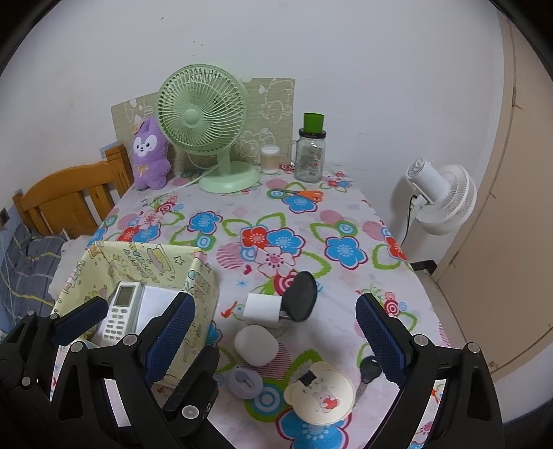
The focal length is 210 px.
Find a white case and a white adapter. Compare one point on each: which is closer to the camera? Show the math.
White case: at (256, 345), depth ≈ 23.3 cm
White adapter: at (263, 309), depth ≈ 26.5 cm
Depths: 23.3 < 26.5
Answer: white case
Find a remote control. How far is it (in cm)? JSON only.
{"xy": [121, 313], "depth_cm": 23.5}
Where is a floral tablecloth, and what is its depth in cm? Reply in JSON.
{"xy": [263, 213], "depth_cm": 46.3}
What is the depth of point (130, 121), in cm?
50.5
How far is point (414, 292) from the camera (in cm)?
30.1
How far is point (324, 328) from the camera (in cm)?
26.7
